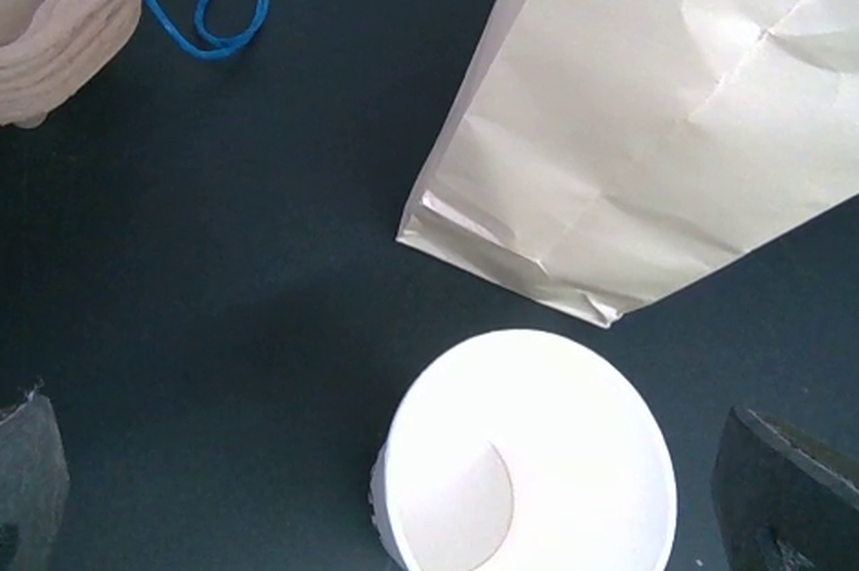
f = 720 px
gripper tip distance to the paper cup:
23 centimeters
